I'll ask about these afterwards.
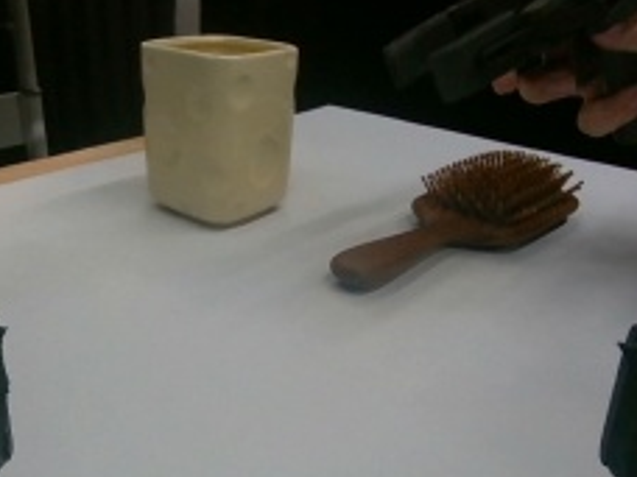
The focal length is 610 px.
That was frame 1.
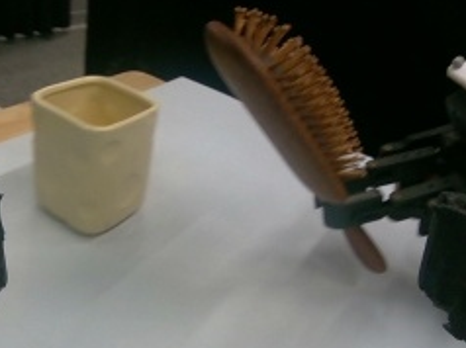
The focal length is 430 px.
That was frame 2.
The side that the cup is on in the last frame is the left.
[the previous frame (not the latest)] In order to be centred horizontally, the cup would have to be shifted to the right.
